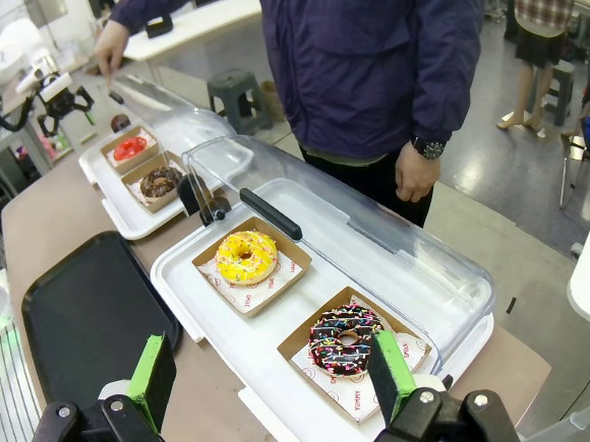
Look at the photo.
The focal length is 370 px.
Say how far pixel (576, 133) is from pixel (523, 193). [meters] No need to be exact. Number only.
0.64

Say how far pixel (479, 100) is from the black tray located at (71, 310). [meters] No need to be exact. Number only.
2.76

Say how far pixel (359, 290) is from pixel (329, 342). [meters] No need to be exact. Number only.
0.11

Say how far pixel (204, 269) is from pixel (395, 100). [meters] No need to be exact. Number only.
0.42

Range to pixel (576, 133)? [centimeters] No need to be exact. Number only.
176

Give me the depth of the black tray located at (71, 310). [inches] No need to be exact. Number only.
22

